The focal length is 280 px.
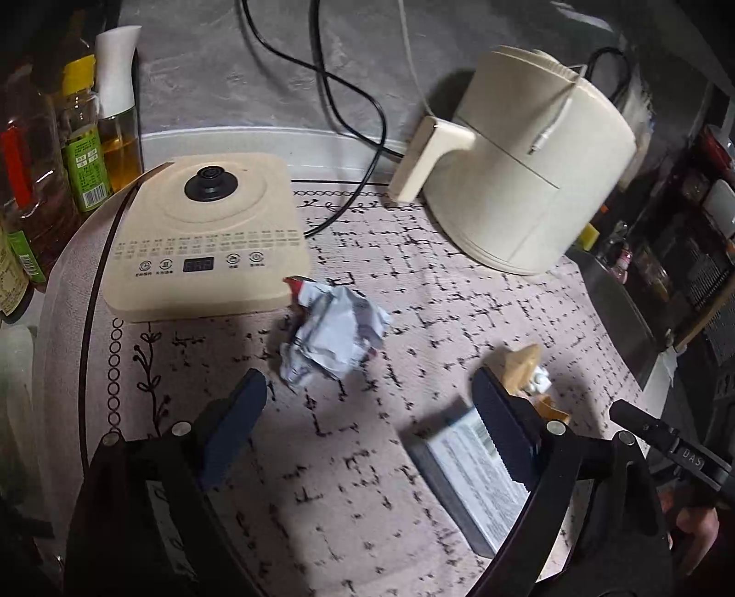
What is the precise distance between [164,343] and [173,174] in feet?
0.634

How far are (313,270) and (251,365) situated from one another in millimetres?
104

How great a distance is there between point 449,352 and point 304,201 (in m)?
0.225

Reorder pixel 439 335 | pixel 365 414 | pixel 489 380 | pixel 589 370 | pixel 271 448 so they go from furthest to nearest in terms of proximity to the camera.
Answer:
pixel 589 370 → pixel 439 335 → pixel 365 414 → pixel 271 448 → pixel 489 380

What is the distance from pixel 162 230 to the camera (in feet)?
0.616

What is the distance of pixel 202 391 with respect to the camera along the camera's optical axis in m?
0.153

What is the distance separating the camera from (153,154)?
10.05 inches

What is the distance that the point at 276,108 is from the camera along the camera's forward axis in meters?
0.292

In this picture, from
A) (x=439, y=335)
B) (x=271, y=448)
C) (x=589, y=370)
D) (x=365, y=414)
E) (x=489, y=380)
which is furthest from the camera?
(x=589, y=370)

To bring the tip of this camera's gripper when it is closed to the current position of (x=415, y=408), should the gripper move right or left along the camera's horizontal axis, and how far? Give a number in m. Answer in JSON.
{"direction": "right", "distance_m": 0.035}

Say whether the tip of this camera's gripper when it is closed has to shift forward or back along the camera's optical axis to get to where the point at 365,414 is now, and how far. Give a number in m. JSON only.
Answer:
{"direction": "forward", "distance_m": 0.049}

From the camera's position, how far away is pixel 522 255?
0.297 meters

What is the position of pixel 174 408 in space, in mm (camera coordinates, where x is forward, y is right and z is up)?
(139, -123, -73)

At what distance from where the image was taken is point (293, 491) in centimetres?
13.3

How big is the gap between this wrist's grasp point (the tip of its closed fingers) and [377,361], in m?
0.080

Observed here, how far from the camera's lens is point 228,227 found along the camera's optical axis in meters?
0.210

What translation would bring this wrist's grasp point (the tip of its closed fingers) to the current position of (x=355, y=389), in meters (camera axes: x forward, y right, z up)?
(0.058, -0.008, -0.031)

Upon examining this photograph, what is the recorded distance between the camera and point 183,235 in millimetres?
191

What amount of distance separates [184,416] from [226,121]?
33.5cm

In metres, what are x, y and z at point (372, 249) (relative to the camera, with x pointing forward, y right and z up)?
(0.288, 0.006, 0.046)

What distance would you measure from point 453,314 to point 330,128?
0.293m

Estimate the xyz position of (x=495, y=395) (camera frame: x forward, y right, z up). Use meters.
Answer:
(0.088, 0.046, -0.036)

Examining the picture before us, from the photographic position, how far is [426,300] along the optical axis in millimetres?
263

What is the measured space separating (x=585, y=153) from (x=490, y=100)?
0.387 feet

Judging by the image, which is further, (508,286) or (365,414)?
(508,286)

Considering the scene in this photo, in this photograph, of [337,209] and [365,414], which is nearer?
[365,414]

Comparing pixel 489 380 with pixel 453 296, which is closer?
pixel 489 380
